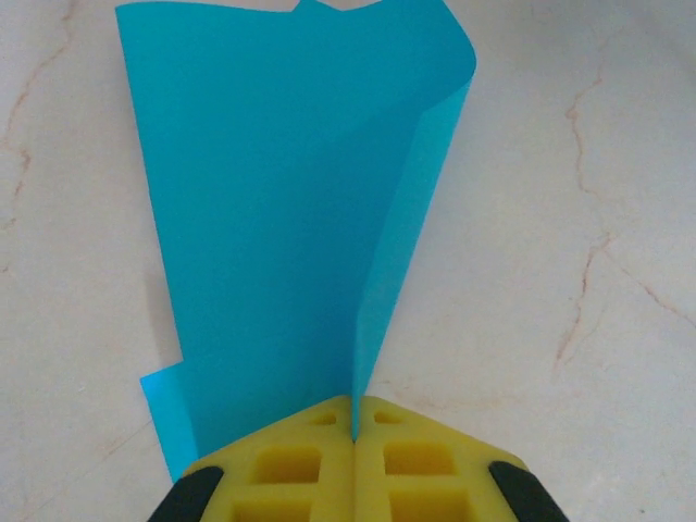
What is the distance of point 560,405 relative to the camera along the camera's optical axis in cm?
10.6

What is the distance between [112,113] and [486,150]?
11.2 centimetres

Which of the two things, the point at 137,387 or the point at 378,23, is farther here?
the point at 378,23

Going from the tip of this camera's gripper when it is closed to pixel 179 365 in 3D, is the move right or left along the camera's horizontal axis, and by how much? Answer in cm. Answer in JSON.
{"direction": "left", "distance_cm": 4.0}

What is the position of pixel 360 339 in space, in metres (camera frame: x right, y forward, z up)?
(0.003, 0.105, -0.020)

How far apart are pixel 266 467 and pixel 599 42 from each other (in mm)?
179

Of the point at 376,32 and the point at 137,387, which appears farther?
the point at 376,32

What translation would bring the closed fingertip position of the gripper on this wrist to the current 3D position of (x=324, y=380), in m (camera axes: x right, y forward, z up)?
(-0.007, 0.007, 0.007)

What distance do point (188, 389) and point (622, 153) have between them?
147mm

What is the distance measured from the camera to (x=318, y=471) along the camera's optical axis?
0.071 metres

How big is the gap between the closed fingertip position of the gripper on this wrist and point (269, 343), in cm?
2.7

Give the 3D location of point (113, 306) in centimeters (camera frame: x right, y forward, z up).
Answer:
(-5.7, 10.2, -1.1)

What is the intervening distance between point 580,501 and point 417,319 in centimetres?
5.6

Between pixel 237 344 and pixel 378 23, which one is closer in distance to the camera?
pixel 237 344

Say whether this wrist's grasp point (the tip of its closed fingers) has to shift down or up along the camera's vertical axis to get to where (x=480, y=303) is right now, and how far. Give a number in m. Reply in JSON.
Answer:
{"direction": "up", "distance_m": 0.023}

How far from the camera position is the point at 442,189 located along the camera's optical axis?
0.410 feet

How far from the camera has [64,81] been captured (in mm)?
124

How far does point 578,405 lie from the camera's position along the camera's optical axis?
106mm

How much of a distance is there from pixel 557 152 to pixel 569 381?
7.1 centimetres

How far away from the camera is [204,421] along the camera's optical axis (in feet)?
0.310

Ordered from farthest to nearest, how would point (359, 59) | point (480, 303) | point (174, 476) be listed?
point (359, 59) → point (480, 303) → point (174, 476)

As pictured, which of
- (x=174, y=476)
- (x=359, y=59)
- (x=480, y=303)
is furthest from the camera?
(x=359, y=59)

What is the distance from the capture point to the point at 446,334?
0.109 metres

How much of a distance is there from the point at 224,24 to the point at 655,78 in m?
0.152

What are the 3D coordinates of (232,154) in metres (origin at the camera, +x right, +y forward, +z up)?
(-0.032, 0.118, 0.029)

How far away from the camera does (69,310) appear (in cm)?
10.1

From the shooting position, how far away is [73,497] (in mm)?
88
